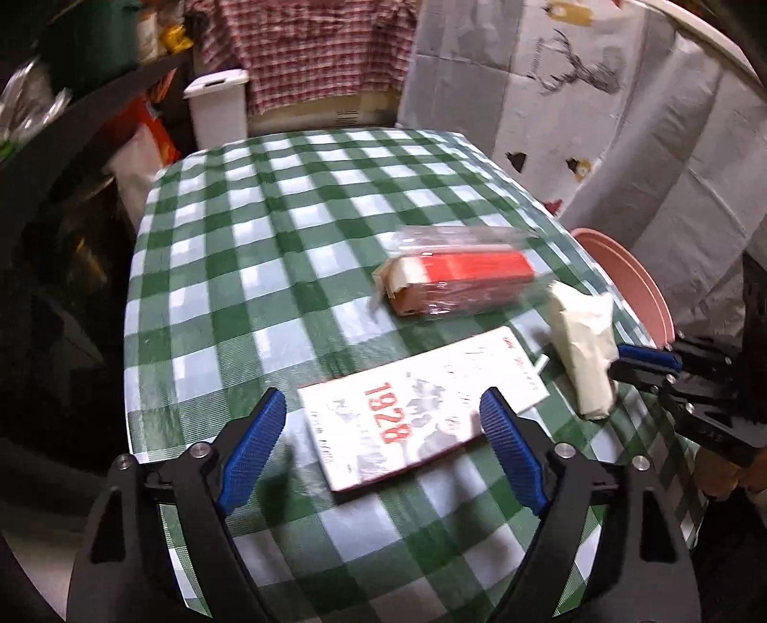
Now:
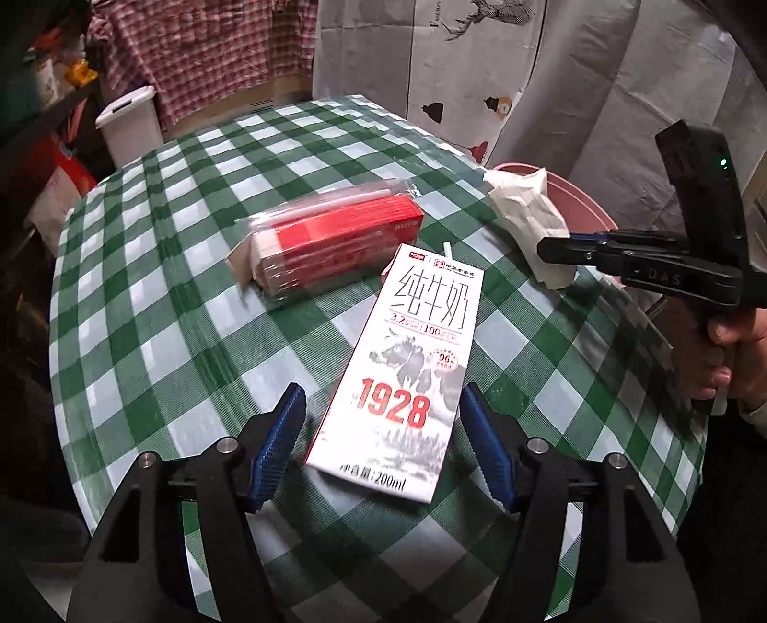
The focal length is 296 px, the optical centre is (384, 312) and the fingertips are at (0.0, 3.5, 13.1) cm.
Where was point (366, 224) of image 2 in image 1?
[495, 274]
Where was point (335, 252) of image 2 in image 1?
[466, 292]
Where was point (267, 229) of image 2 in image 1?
[414, 257]
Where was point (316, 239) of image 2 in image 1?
[456, 277]
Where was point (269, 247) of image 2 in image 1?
[415, 274]
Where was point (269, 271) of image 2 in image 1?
[410, 296]
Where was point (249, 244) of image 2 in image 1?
[391, 265]
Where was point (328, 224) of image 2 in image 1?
[465, 265]
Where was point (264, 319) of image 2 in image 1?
[393, 337]
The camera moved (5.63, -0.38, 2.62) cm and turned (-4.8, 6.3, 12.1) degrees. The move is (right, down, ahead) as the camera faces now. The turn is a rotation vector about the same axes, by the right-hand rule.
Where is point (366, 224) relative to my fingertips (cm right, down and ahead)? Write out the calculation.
Match in image 1: (495, 274)
Lens distortion: too large to triangulate
Estimated depth ≈ 16.6 cm
Right of the camera ≈ -1.1 cm
Down from the camera ≈ -5.1 cm
From the fingertips = (right, down, depth) − fingertips = (-1.1, -5.1, 16.6) − (0.0, 3.5, 13.1) = (-1.1, -8.6, 3.5) cm
Between the fingers? no
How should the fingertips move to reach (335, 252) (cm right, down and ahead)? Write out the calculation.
Match in image 1: (466, 292)
Lens distortion: small
With the camera's turn undone = (466, 292) rotated by (4.8, -6.3, -12.1) degrees = (424, 255)
Disparity in x = 424 − 335 = 89 px
Pixels from centre = 424 − 384 = 40 px
Depth = (focal length × move right − pixels from centre × move ahead) / disparity = (296 × 5.63 − 40 × 2.62) / 89 = (1666.48 − 104.8) / 89 = 1561.68 / 89 = 17.5 cm
Right of the camera = (x − centre x) × depth / focal length = (335 − 384) × 17.5 / 296 = -2.9 cm
Down from the camera = (y − centre y) × depth / focal length = (252 − 312) × 17.5 / 296 = -3.5 cm
From the fingertips = (right, down, depth) − fingertips = (-2.9, -3.5, 17.5) − (0.0, 3.5, 13.1) = (-2.9, -7.0, 4.4) cm
Between the fingers? no
